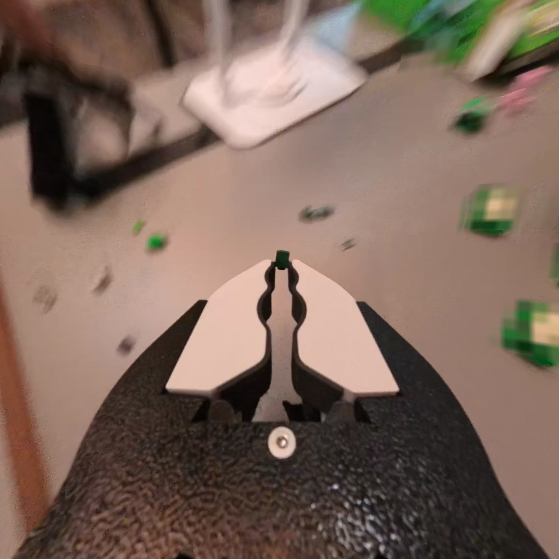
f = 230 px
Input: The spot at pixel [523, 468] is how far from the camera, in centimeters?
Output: I'd say 16.2 centimeters.
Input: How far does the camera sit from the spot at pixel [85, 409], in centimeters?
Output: 17.9 centimeters, roughly.
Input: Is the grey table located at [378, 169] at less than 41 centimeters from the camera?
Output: yep
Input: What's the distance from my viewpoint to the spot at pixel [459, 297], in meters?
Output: Depth: 0.216 meters.
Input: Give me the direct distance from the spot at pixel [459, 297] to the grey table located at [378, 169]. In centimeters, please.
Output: 17.2 centimeters or so.
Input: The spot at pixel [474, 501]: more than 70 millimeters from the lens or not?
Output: nope
